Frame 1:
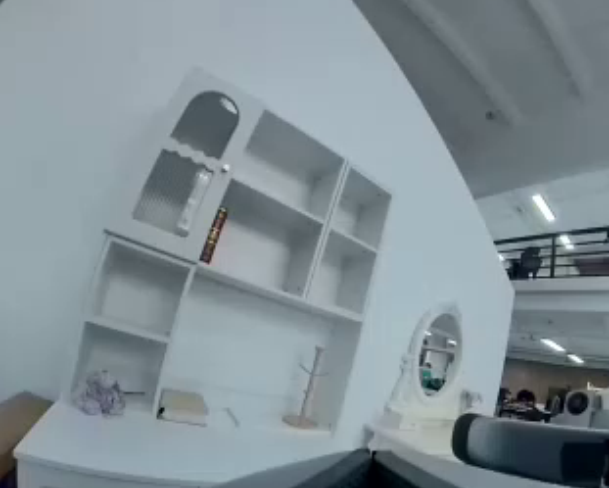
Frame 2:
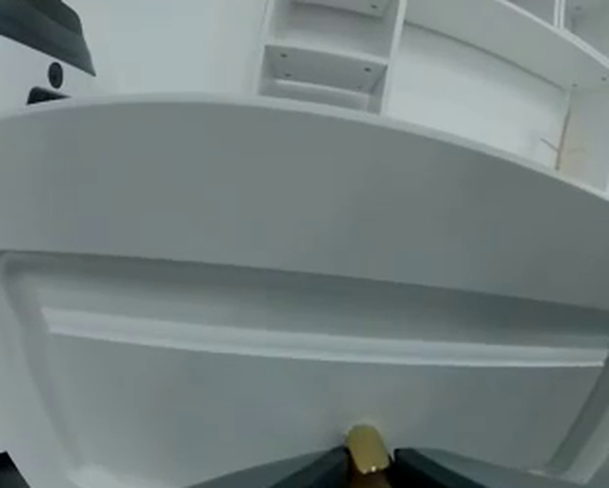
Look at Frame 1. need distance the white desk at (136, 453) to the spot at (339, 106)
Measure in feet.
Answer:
About 5.6 feet
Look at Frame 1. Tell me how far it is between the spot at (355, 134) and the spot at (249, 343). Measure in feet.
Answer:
About 4.0 feet
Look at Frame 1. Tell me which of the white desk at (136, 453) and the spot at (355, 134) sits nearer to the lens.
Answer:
The white desk at (136, 453)
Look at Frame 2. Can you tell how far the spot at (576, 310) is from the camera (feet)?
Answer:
About 0.3 feet
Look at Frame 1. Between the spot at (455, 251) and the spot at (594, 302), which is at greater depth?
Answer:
The spot at (594, 302)
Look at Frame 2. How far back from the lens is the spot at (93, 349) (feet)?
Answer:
About 0.3 feet
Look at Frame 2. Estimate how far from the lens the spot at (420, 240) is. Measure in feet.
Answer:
About 0.3 feet
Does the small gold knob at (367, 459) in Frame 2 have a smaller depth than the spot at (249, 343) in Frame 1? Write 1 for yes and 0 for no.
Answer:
1
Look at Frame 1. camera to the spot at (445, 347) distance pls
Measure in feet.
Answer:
About 5.9 feet
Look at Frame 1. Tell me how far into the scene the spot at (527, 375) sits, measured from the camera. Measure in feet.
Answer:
About 15.8 feet
